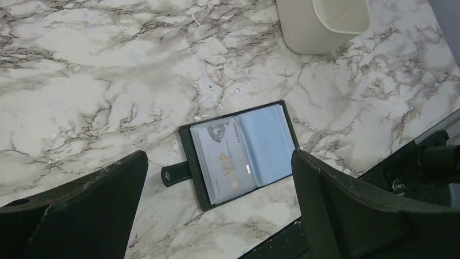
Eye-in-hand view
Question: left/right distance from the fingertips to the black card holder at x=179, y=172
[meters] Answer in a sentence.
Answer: Laterally, the black card holder at x=179, y=172 lies away from the gripper tips by 0.054 m left.

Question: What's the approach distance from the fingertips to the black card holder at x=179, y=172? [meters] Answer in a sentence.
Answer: For the fingertips to be even with the black card holder at x=179, y=172, the arm must advance 0.061 m.

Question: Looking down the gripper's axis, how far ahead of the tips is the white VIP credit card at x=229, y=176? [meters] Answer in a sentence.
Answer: Along where the gripper points, the separation between its tips and the white VIP credit card at x=229, y=176 is 0.064 m.

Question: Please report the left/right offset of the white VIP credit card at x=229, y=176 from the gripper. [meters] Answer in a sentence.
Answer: Measured left/right from the fingertips, the white VIP credit card at x=229, y=176 sits 0.004 m right.

